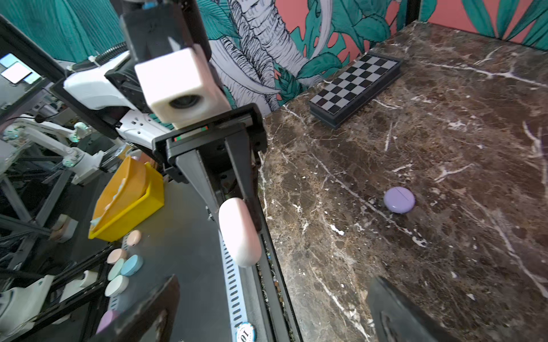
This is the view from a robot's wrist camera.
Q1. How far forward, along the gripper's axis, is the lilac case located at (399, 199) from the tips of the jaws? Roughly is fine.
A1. 24 centimetres

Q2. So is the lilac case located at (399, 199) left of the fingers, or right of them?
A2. Right

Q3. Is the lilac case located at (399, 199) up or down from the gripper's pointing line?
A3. Down

